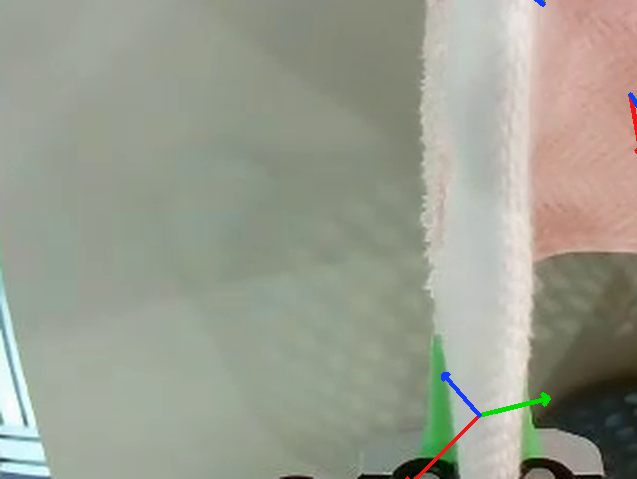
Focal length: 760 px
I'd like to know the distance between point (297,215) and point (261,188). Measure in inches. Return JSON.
{"estimate_in": 1.1}
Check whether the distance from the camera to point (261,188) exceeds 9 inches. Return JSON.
{"estimate": true}
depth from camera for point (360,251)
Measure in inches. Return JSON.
{"estimate_in": 19.1}
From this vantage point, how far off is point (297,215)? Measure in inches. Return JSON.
{"estimate_in": 18.9}
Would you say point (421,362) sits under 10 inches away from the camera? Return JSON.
{"estimate": false}
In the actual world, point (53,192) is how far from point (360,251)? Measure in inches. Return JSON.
{"estimate_in": 8.2}
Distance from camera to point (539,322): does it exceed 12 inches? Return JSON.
{"estimate": true}
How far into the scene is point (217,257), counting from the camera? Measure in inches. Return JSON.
{"estimate_in": 19.4}
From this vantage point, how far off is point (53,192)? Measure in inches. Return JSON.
{"estimate_in": 19.2}
